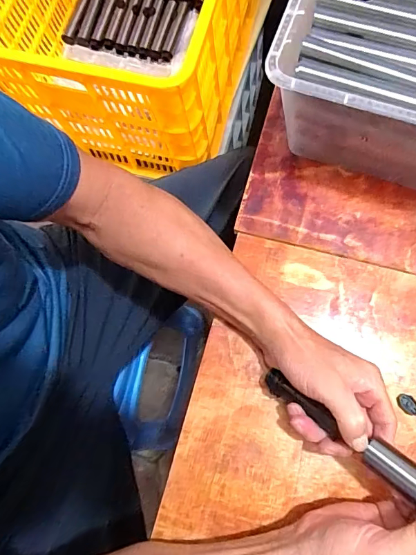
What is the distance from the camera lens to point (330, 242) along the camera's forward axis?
16.94 inches

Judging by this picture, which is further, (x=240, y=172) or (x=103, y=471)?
(x=240, y=172)

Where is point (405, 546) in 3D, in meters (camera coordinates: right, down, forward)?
(0.138, 0.184, 0.267)

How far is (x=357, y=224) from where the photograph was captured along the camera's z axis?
1.409 feet

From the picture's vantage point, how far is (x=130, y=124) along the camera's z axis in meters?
0.707

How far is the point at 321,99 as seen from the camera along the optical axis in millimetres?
323

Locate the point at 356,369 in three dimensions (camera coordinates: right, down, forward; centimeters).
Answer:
(12.6, 7.6, 32.4)

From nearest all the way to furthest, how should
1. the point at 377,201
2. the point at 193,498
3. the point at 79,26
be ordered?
1. the point at 193,498
2. the point at 377,201
3. the point at 79,26

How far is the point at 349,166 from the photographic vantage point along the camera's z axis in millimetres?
440

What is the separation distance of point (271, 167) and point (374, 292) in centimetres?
18.4

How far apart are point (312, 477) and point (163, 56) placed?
890 mm

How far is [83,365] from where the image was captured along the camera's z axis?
0.541 metres

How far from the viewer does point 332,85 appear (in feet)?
1.047

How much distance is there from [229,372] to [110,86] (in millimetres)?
444

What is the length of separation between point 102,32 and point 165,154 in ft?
1.396

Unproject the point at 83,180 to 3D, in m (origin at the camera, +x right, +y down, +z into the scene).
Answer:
(-0.111, -0.092, 0.393)

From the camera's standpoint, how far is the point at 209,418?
0.402m

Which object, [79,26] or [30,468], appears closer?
[30,468]

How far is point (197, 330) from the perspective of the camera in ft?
3.203

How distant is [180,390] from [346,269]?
0.645m

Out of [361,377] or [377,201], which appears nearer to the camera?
[361,377]

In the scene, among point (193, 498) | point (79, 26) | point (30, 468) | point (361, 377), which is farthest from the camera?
point (79, 26)

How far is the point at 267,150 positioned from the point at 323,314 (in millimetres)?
203
